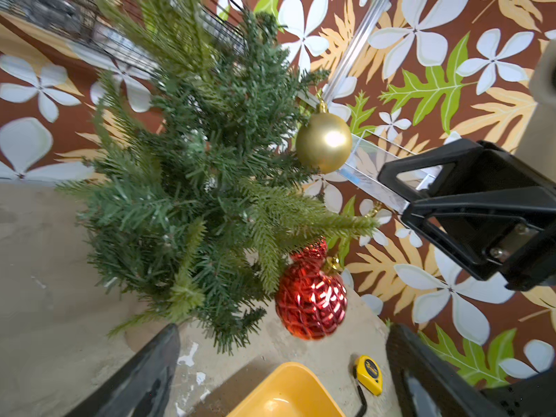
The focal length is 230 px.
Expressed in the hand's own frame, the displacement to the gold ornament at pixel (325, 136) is 4 cm right, 4 cm up and 16 cm forward.
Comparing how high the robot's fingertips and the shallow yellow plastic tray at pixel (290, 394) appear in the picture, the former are higher.
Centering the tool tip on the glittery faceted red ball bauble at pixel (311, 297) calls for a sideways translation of 2 cm right.
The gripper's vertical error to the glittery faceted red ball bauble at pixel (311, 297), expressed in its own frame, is 5 cm down.
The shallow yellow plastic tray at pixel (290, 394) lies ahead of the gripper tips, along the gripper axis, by 13 cm.
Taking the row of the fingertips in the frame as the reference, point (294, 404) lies below it.
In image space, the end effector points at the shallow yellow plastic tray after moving down.
